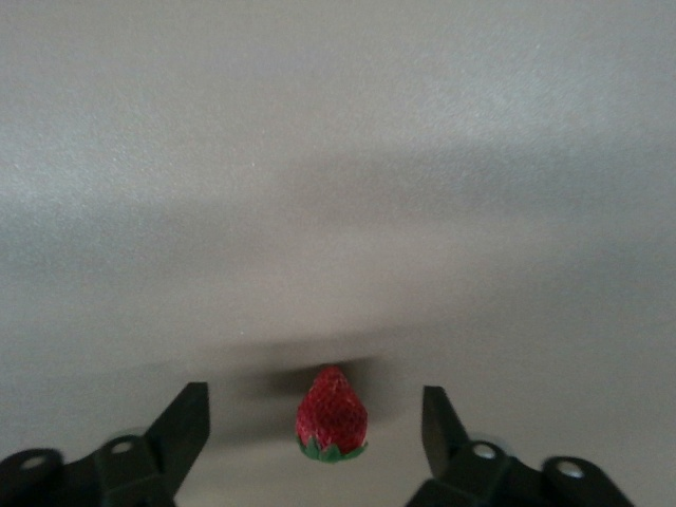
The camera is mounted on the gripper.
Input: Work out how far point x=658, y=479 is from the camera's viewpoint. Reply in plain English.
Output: From the lens, point x=658, y=479 is about 0.209 m away.
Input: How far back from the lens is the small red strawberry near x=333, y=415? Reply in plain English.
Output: The camera is separated from the small red strawberry near x=333, y=415 by 0.161 m.
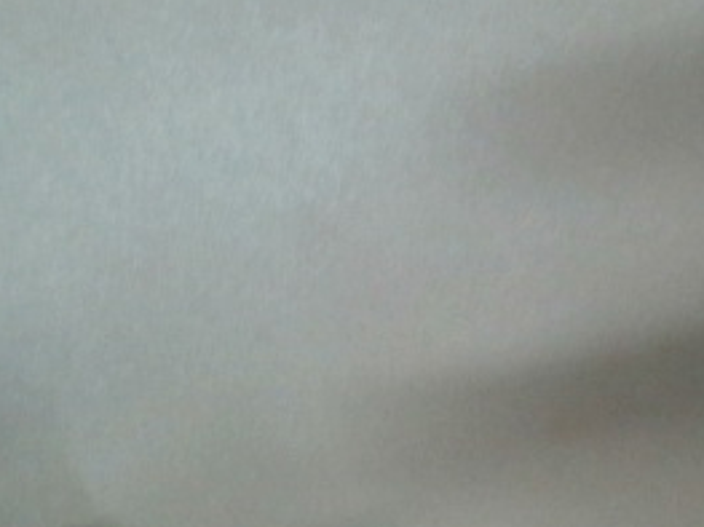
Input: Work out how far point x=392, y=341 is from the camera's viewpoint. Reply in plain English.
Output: From the lens, point x=392, y=341 is about 0.281 m away.
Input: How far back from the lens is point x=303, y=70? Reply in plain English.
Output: The camera is separated from point x=303, y=70 by 0.275 m.
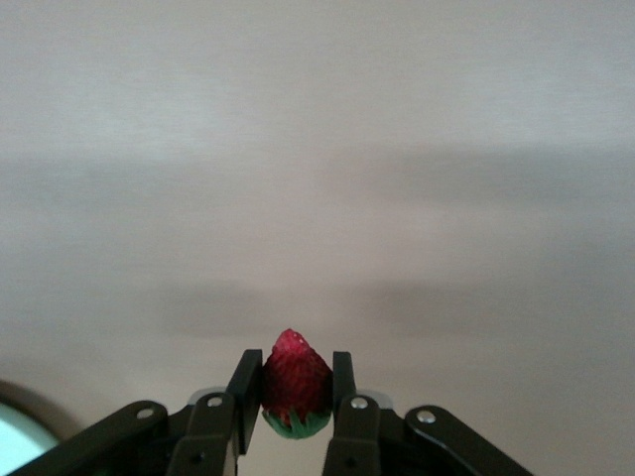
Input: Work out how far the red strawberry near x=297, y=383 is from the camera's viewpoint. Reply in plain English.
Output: From the lens, the red strawberry near x=297, y=383 is about 0.140 m away.
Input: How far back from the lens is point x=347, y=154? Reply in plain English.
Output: The camera is separated from point x=347, y=154 by 0.228 m.
